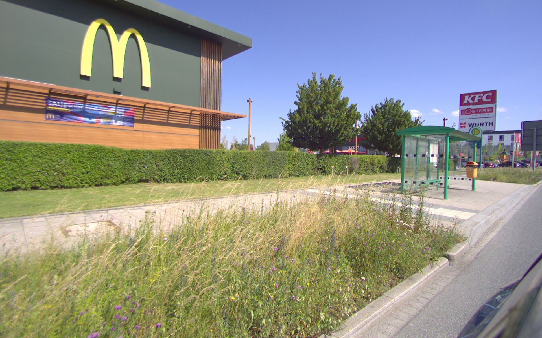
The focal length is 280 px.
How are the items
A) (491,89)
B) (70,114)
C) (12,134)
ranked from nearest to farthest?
(12,134) < (70,114) < (491,89)

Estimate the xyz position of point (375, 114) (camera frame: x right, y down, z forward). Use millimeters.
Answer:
(10034, -4633, 26041)

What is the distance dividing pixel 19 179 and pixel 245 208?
6.92 m

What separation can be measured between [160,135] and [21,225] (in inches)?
493

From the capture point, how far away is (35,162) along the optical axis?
8421mm

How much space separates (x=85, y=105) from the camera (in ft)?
46.9

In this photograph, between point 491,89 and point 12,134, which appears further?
point 491,89

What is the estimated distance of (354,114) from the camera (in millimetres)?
18094

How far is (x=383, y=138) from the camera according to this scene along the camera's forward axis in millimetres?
24002

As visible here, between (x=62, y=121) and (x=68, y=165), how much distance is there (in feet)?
20.7

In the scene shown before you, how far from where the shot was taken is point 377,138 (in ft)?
81.2

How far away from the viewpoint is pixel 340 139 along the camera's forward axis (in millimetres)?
17428

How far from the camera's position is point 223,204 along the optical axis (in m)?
7.41

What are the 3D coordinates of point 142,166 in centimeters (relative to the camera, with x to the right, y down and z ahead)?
(-483, 2, 1083)

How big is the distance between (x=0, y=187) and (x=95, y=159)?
2474 mm

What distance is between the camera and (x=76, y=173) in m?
9.12

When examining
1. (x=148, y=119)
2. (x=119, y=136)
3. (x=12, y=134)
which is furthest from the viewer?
(x=148, y=119)

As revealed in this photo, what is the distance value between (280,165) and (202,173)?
4.77 m

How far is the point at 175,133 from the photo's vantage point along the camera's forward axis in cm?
1754

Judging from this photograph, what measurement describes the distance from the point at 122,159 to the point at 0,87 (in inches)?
295

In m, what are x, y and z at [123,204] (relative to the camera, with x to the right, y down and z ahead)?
(-3.44, 0.90, 6.69)

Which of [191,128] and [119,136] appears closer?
[119,136]
